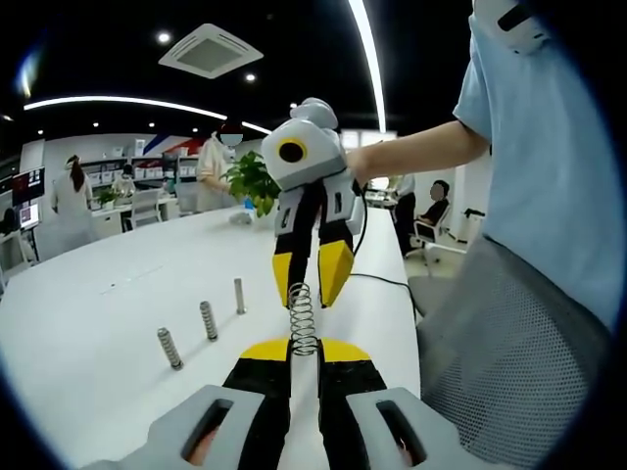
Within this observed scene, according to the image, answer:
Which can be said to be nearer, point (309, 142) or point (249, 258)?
point (309, 142)

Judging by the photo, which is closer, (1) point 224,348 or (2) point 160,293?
(1) point 224,348

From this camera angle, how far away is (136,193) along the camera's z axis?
204.7cm

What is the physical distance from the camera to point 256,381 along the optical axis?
0.216 ft

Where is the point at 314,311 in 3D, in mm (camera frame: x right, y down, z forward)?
(11, 110, 321)

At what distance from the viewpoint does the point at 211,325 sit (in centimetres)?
23.0

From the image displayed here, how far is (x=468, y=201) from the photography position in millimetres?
3362

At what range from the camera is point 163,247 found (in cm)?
57.6

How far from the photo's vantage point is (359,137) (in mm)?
5085

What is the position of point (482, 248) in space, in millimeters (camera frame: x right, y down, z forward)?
(232, 6, 204)

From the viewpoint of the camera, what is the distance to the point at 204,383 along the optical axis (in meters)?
0.166

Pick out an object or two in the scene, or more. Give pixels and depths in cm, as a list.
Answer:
- bare pin (239, 296): 29.3 cm

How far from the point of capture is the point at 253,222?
3.187 feet

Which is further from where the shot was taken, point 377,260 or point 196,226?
point 196,226

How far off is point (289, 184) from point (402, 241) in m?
3.190

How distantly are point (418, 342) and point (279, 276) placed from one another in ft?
0.792

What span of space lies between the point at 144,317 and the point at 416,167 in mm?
490

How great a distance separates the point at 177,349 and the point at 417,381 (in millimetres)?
299
